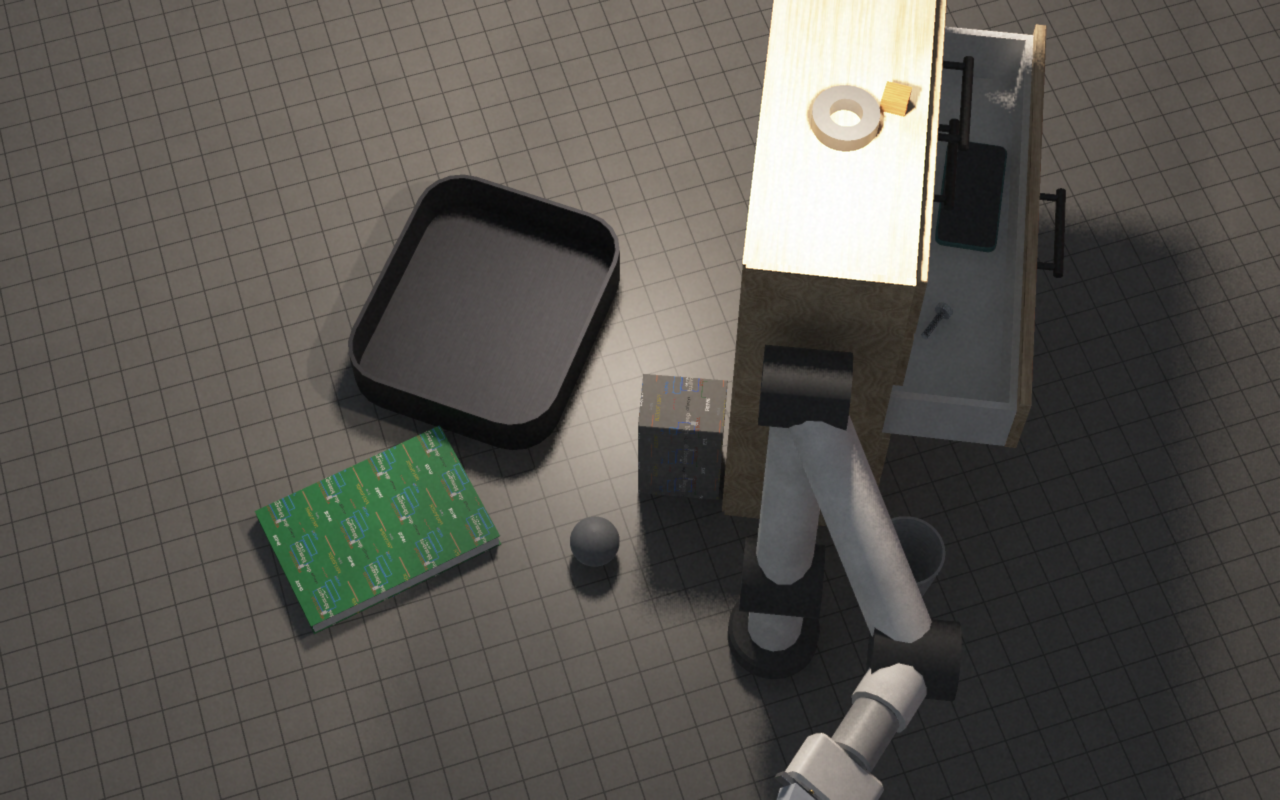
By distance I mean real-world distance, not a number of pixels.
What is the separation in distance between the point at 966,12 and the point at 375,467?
100.4cm

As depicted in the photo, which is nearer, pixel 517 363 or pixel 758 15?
pixel 517 363

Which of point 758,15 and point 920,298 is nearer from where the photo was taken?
point 920,298

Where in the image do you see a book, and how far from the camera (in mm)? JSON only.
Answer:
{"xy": [377, 529], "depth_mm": 2344}

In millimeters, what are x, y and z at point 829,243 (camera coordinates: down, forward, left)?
(-145, 1912, -176)

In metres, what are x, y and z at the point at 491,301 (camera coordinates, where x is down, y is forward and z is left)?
(-0.120, 2.510, 0.181)

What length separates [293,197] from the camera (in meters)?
2.584

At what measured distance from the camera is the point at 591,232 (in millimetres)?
2523

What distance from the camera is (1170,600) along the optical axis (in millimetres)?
2330

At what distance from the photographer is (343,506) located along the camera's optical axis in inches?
92.80

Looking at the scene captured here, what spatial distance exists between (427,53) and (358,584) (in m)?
0.761

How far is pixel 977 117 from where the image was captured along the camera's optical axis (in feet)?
7.768

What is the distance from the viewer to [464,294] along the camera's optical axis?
251.4 centimetres

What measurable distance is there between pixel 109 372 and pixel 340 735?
547 millimetres

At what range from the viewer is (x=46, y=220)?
256.8 centimetres

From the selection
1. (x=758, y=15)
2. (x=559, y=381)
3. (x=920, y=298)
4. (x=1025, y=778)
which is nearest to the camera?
(x=920, y=298)

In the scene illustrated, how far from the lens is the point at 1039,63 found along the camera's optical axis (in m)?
2.287

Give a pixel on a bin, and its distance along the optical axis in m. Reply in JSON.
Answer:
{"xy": [486, 311], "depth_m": 2.503}

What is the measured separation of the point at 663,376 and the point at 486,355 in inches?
11.59
